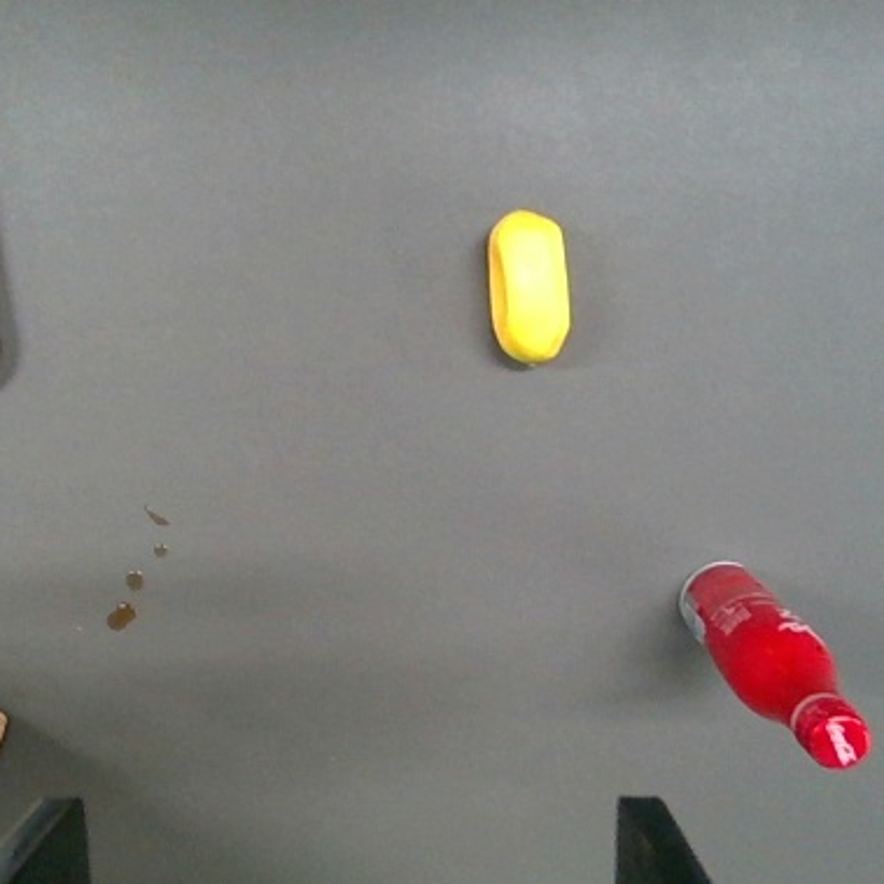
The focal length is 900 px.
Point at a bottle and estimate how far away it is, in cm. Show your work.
Pixel: (773, 658)
Opposite edges: (744, 702), (813, 632)
Span in pixels = √((813 - 744)² + (702 - 632)²) = 98 px
Physical span ≈ 4.9 cm
Distance from the camera = focal length × physical span / span in pixels = 900 × 4.9 / 98 = 45.0 cm
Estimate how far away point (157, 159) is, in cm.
52.1
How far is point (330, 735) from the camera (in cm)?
60.0
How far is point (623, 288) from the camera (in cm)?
52.6
